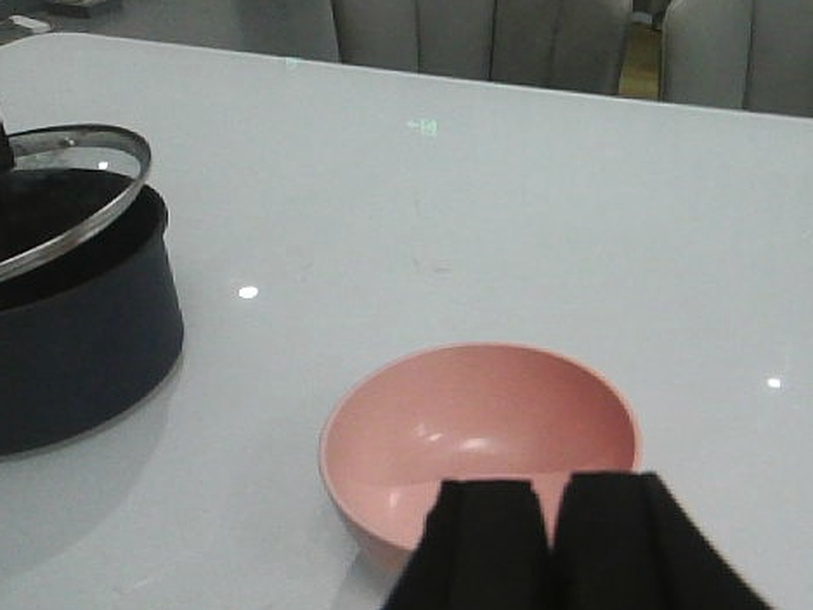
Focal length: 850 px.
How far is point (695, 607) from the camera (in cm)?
8.1
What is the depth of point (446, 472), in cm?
39.9
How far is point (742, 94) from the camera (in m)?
1.226
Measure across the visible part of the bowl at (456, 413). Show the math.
Actual span ≈ 13.3 cm
Opposite edges: (321, 471), (632, 417)
Apparent span = √((632 - 321)² + (471 - 417)²) = 316 px
